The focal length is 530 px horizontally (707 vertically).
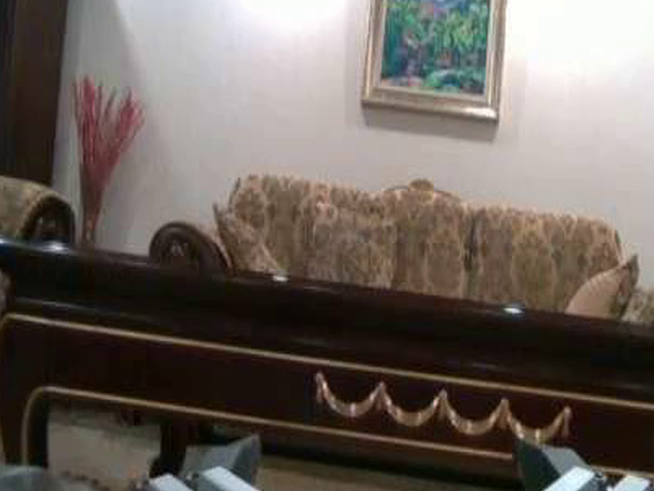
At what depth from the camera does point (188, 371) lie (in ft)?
3.145

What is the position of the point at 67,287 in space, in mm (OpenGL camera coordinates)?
(-470, -59, -988)

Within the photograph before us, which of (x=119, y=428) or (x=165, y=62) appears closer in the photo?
(x=119, y=428)

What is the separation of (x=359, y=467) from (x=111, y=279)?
131.5 centimetres

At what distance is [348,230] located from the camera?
2555mm

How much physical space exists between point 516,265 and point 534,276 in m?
0.095

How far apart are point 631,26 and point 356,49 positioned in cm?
156.3

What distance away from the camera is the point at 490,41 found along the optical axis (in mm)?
2977

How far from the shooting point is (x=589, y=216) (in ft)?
9.398

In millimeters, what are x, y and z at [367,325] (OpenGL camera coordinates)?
(73, -106, -924)

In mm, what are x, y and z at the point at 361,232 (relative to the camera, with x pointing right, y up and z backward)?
(171, 46, -2563)

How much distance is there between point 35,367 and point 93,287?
0.154 meters

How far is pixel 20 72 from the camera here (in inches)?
114.24

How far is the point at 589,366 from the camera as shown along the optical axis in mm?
881

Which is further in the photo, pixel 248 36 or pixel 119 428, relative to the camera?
pixel 248 36

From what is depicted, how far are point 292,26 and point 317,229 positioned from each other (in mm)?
1057

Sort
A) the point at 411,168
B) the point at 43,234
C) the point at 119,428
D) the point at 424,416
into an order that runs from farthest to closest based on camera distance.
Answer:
the point at 411,168
the point at 119,428
the point at 43,234
the point at 424,416

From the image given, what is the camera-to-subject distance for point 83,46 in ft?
10.616

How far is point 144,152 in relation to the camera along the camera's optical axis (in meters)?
3.147

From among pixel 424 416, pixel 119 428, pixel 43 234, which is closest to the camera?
pixel 424 416

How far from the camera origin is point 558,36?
2954 mm

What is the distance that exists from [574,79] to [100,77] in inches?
107.89

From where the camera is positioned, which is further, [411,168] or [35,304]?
[411,168]
